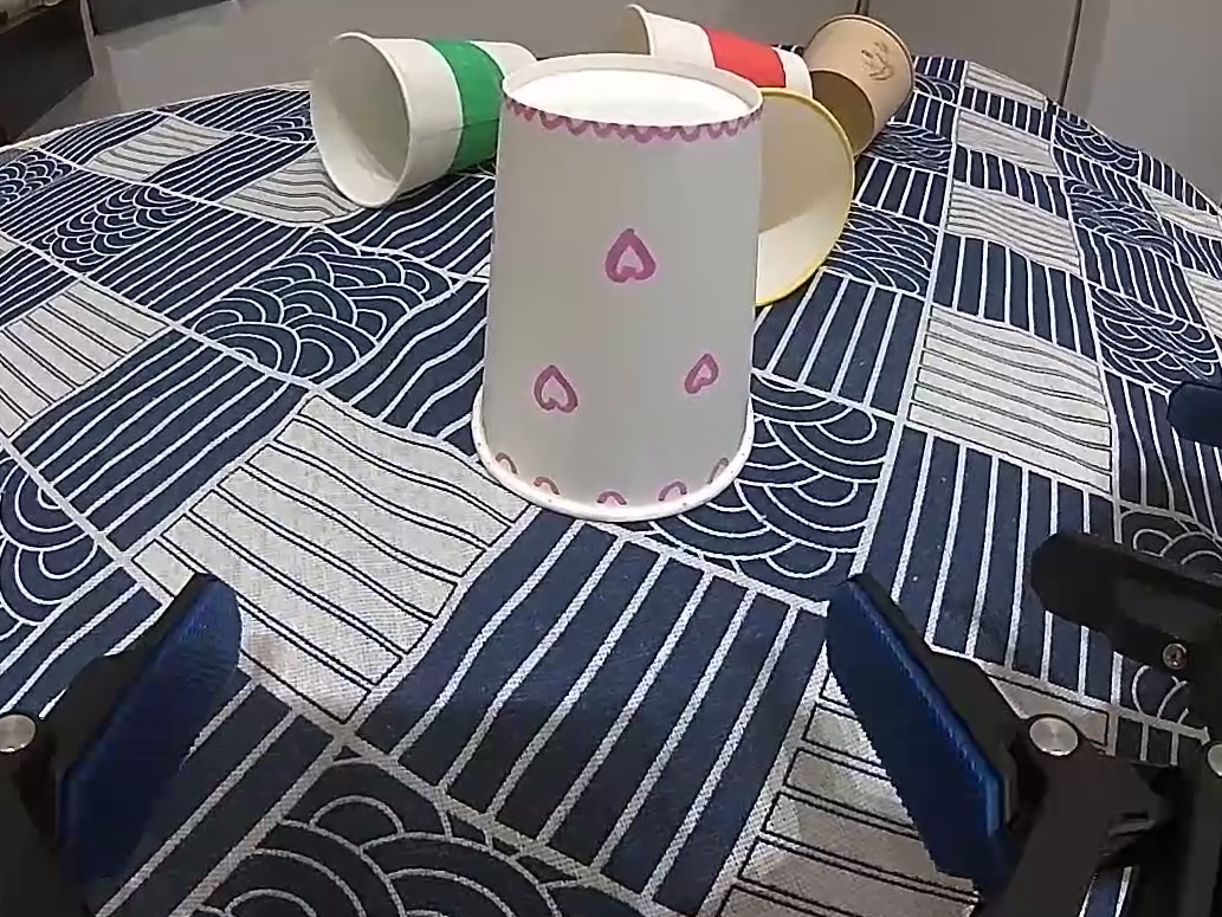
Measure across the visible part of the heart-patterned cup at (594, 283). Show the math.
True size ≈ 5.6 cm
Edge pixels: (490, 277), (757, 293)
Size in the image = sqrt((757 - 490)^2 + (293 - 277)^2) = 267 px
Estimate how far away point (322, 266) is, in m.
0.257
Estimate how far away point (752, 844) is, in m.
0.104
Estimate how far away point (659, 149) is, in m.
0.120
